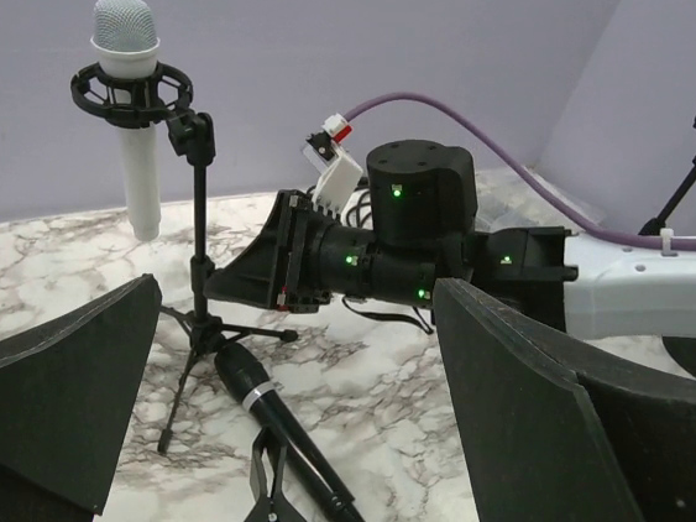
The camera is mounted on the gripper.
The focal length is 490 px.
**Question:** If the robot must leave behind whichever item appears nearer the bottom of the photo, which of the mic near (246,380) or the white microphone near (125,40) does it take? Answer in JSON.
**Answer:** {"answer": "the white microphone"}

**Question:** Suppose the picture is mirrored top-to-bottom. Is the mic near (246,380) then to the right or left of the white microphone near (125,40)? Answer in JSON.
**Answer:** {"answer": "right"}

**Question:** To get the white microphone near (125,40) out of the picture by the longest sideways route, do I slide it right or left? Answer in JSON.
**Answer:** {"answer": "right"}

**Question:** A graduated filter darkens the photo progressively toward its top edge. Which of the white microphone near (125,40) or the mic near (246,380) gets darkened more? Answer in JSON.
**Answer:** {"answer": "the white microphone"}

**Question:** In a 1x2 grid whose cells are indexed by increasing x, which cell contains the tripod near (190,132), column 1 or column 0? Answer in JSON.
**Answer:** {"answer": "column 0"}

